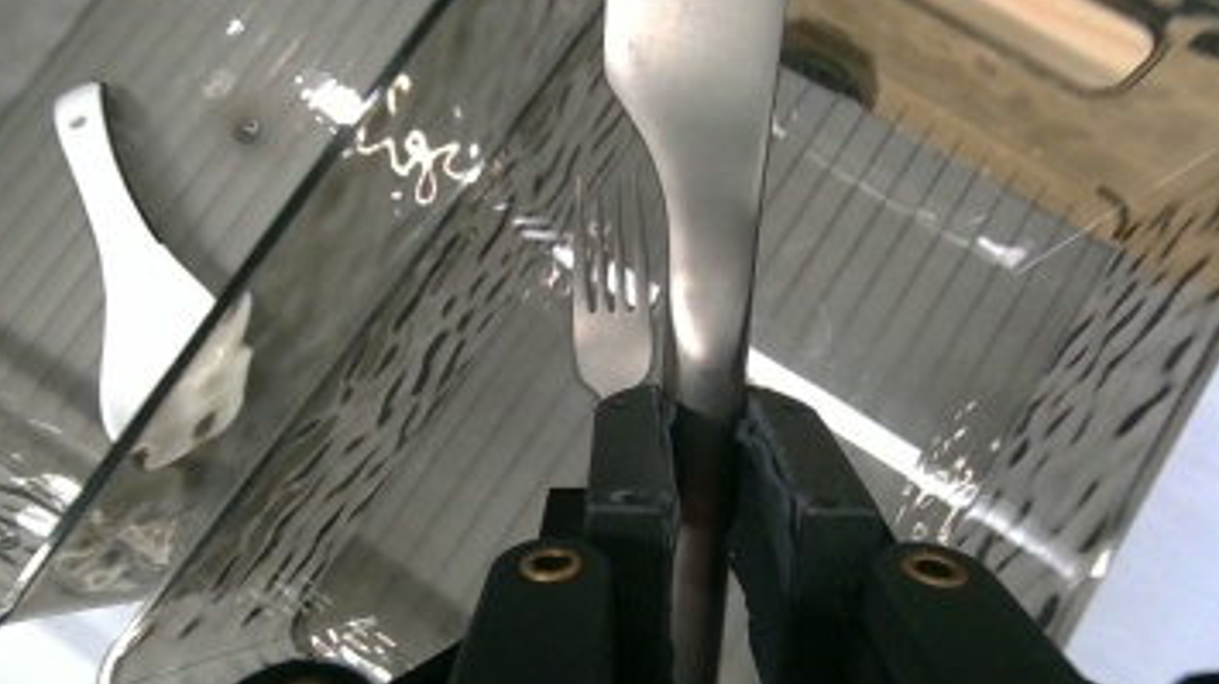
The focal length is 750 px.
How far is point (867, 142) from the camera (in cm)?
23.8
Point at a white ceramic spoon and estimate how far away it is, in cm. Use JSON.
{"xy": [156, 297], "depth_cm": 21.9}
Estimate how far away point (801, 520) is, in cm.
7.4
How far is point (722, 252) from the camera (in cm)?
9.4
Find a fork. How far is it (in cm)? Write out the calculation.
Position in the image: (612, 324)
Opposite edges: (575, 288), (650, 288)
Size in pixels = 650 - 575 = 75 px
Physical size: about 2.3 cm
Depth = focal length * physical size / size in pixels = 750 * 2.3 / 75 = 23.0 cm
